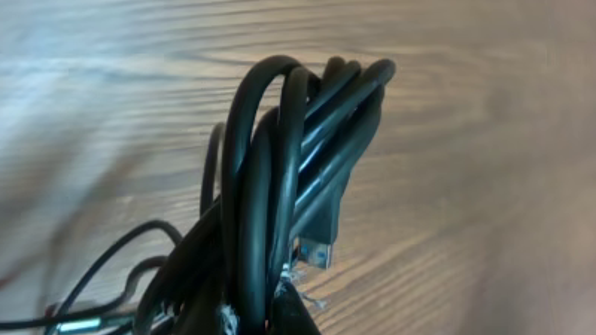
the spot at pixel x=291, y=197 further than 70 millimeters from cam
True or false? True.
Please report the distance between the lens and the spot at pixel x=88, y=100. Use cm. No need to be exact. About 26 centimeters.
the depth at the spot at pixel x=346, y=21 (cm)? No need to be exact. About 37 centimeters.
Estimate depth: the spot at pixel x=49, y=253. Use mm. Estimated at 257 millimeters.
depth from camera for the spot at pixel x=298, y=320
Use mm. That's 76 millimeters.
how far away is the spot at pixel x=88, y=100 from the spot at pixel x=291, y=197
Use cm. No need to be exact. Looks like 21 centimeters.
